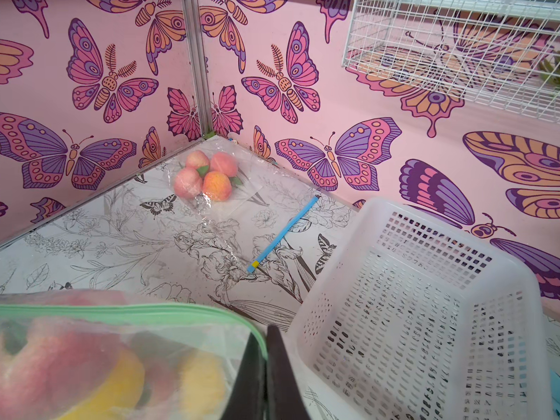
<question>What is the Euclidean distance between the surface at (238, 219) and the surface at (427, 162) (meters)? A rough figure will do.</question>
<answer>0.41</answer>
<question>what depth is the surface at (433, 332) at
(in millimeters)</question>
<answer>424</answer>
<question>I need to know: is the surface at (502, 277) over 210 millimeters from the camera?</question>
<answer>yes</answer>
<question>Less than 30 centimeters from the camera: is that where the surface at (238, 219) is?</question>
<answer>no</answer>
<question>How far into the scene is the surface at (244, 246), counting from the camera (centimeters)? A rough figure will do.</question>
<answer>50</answer>
